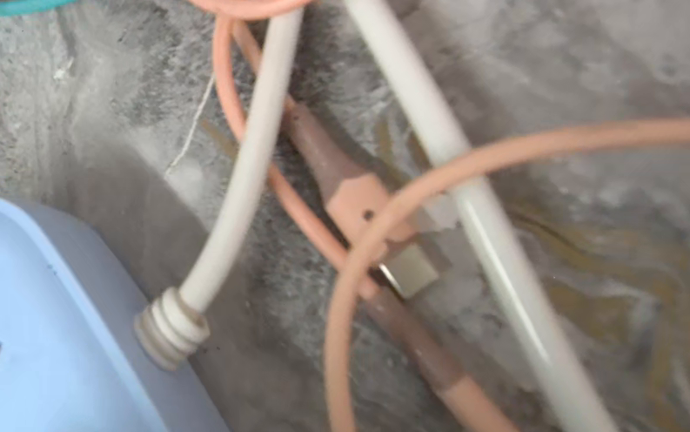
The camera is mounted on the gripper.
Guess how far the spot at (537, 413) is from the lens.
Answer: 4.6 inches.
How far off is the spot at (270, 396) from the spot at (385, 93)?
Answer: 2.4 inches.
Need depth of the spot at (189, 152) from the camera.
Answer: 5.0 inches.
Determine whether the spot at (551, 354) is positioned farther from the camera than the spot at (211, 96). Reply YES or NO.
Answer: NO.
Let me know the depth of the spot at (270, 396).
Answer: 4.7 inches.
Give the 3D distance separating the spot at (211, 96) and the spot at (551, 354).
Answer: 3.0 inches.
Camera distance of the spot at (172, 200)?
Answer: 4.9 inches.
